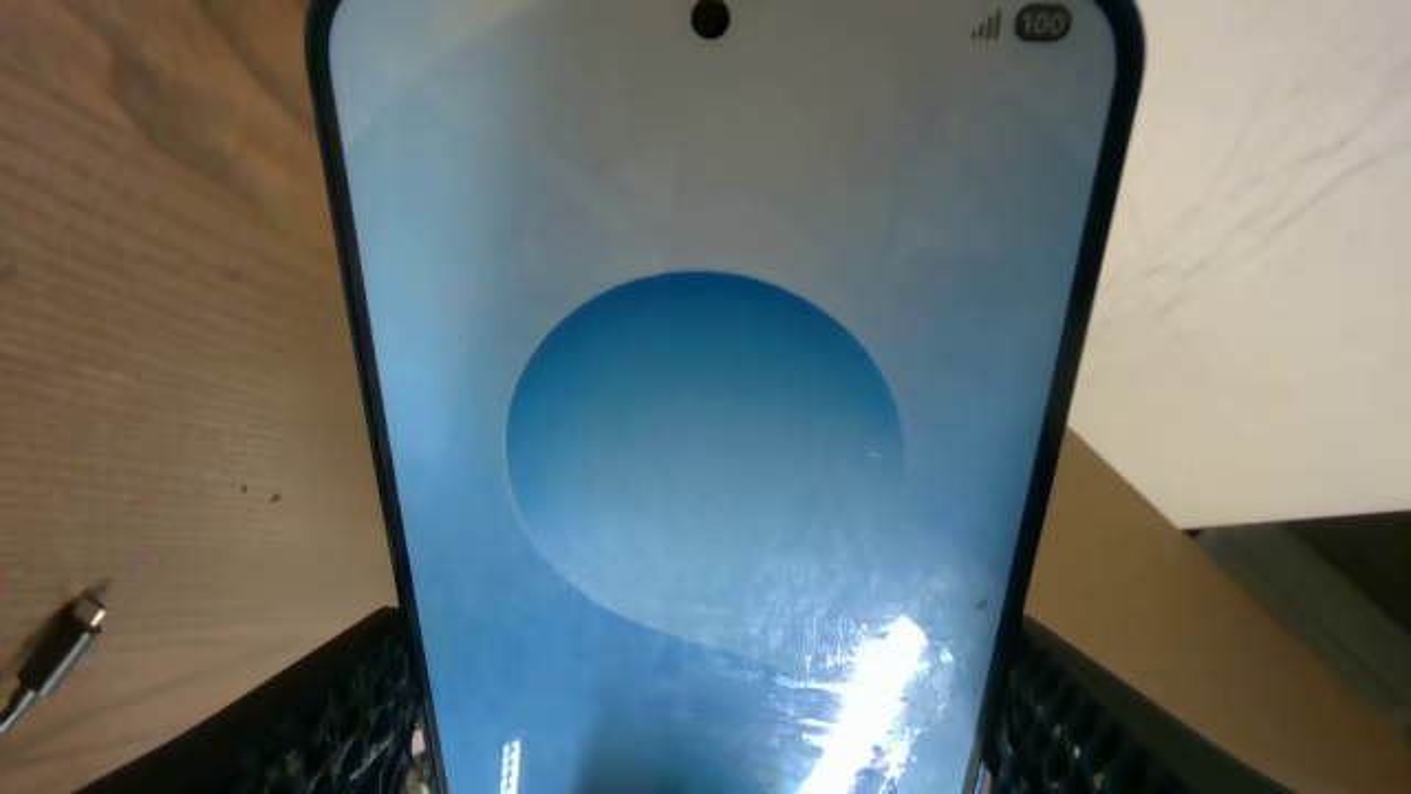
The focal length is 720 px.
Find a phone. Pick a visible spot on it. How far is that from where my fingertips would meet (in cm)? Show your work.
Where the fingertips would meet: pixel (703, 651), depth ≈ 9.5 cm
Phone: pixel (722, 219), depth ≈ 6.9 cm
Ahead = object depth − fingertip depth = 6.9 − 9.5 = -2.6 cm
Right of the fingertips ≈ 0.2 cm
Down from the fingertips ≈ -5.1 cm
Distance = √(ahead² + right² + down²) = √((-2.6)² + 0.2² + (-5.1)²) = 5.7 cm
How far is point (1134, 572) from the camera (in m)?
0.814
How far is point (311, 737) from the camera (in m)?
0.068
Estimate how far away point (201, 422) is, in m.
0.191
